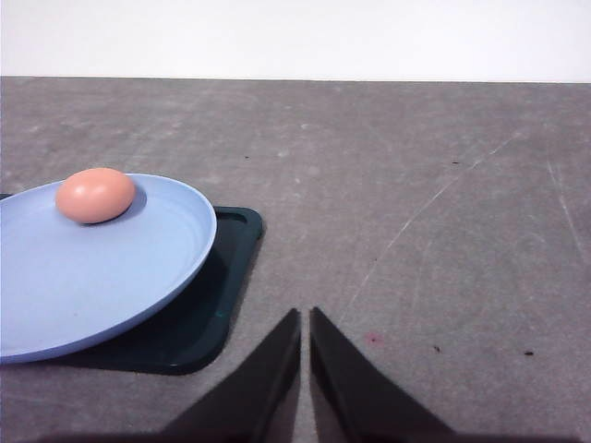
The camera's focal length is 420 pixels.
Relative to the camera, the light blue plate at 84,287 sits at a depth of 11 in.
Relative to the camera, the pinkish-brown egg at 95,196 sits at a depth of 13 in.
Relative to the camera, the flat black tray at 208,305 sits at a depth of 11 in.
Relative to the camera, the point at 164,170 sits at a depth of 17 in.
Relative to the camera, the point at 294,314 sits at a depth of 5 in.
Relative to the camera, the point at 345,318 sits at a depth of 11 in.
